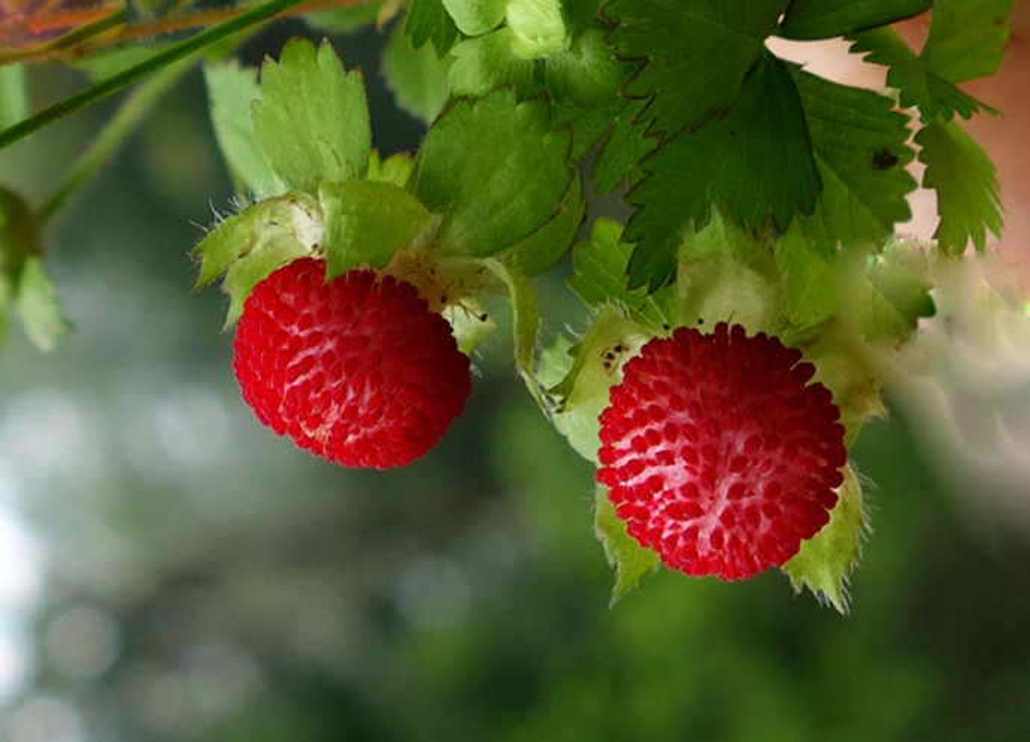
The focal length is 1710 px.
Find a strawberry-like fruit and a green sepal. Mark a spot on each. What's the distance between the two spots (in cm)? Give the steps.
Strawberry-like fruit: at (720, 451), depth ≈ 7.4 cm
Green sepal: at (491, 173), depth ≈ 7.7 cm
Difference in the image plane ≈ 1.6 cm
Depth difference = 7.7 - 7.4 = 0.3 cm
Total distance = sqrt(difference in the image plane^2 + depth difference^2) = sqrt(1.6^2 + 0.3^2) = 1.6 cm
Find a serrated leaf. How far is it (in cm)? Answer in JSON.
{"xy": [726, 173], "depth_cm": 7.6}
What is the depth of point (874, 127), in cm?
7.8
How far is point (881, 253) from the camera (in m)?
0.079
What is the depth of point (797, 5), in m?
0.077
